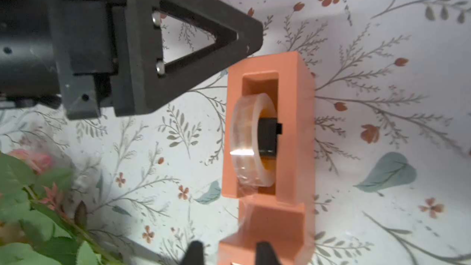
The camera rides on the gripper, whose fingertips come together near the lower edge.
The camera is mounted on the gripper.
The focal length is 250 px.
[INFO] the orange dispenser near (276, 214) offset left or right of the gripper (meters; use signs: + is right): 0.027
[INFO] the tape roll near (253, 106) offset left or right of the gripper (meters; positive means right): 0.011
[INFO] axial distance tip to the tape roll near (253, 106) (meters): 0.058
